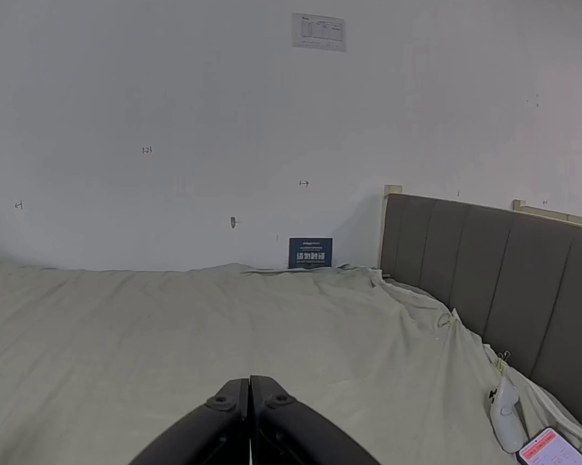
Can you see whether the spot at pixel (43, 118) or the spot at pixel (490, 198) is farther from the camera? the spot at pixel (490, 198)
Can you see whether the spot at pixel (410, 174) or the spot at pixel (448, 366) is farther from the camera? the spot at pixel (410, 174)
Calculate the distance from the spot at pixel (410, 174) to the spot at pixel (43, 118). 1.591 m
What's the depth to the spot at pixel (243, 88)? 1.098 m
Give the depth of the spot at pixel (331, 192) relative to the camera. 1.221 m
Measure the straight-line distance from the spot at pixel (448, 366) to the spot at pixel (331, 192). 0.838 m
